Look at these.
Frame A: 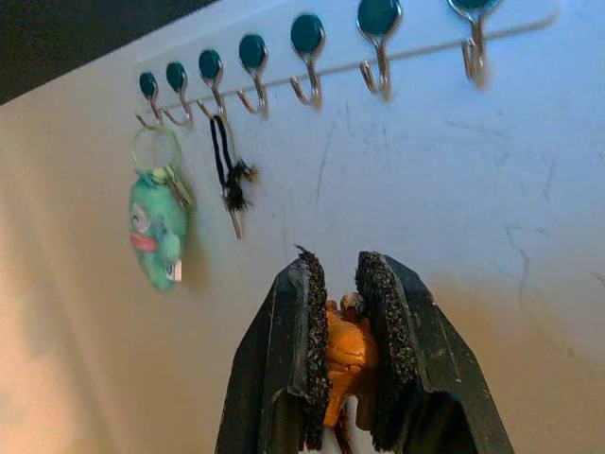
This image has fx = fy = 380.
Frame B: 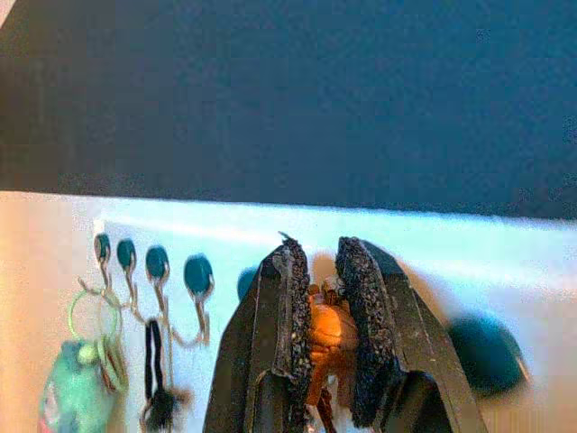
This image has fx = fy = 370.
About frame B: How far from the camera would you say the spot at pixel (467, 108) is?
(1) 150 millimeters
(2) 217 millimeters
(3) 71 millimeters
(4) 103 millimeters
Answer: 4
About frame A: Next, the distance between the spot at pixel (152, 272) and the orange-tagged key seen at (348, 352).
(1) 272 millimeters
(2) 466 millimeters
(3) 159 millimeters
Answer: 1
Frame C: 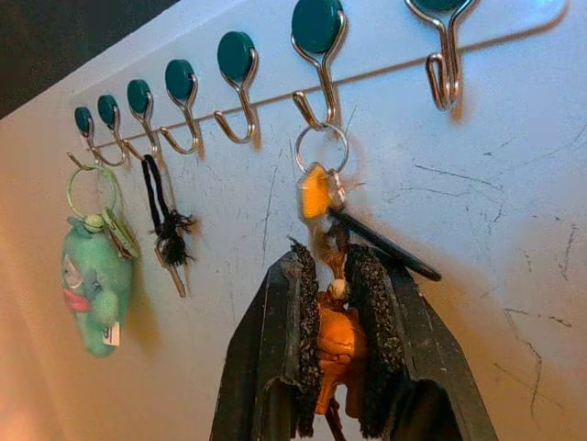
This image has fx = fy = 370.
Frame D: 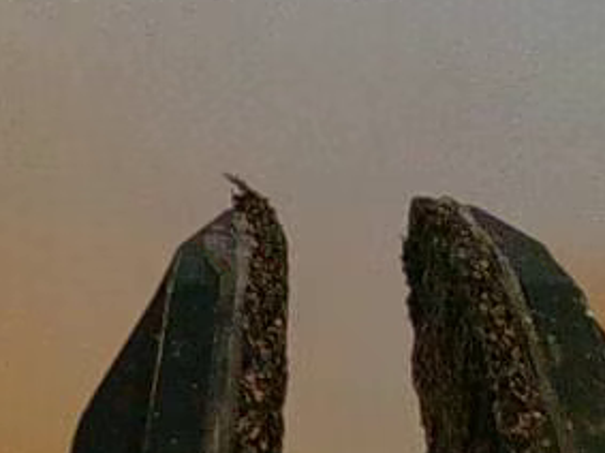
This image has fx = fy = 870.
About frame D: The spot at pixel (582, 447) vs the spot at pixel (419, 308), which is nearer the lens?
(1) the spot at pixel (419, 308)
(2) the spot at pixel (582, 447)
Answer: 2
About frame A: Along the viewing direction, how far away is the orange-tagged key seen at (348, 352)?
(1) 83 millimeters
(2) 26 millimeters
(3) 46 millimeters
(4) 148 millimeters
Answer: 1
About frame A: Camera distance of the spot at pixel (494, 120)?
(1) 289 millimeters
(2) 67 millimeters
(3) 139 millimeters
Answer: 3
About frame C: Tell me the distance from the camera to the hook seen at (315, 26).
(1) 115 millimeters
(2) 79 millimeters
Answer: 1
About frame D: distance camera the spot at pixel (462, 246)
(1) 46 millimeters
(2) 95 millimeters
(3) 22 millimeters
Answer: 2
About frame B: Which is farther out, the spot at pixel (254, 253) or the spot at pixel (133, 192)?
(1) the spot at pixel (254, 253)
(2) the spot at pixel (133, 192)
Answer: 2
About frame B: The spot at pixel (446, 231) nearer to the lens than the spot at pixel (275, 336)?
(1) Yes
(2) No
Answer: 2
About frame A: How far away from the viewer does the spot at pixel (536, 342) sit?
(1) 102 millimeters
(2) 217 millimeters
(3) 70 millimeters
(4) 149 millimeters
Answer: 4
